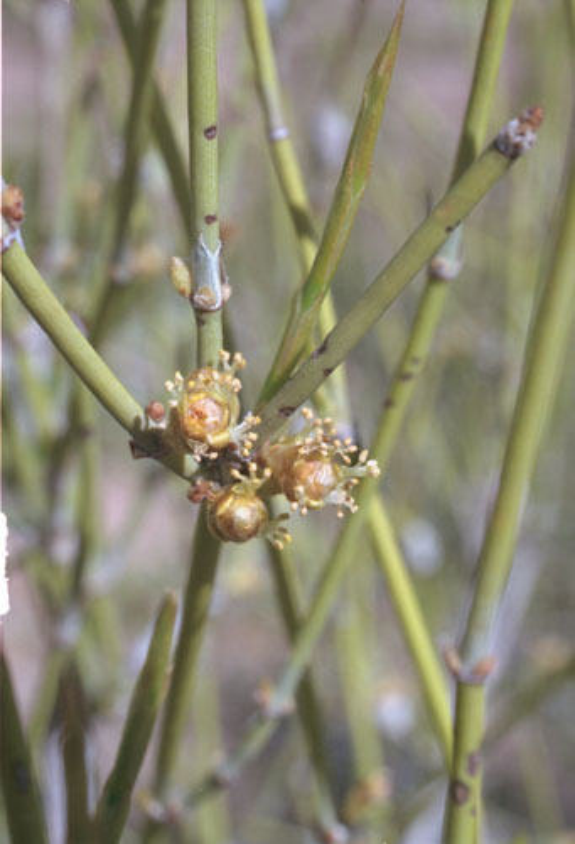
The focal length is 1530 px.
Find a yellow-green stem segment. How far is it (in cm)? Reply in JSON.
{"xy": [385, 286], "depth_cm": 12.2}
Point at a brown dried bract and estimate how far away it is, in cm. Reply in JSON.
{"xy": [520, 134], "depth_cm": 11.9}
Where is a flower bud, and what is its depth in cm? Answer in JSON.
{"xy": [316, 466], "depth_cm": 12.6}
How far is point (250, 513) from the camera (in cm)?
12.5
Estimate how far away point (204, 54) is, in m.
0.125
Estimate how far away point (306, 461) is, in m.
0.127
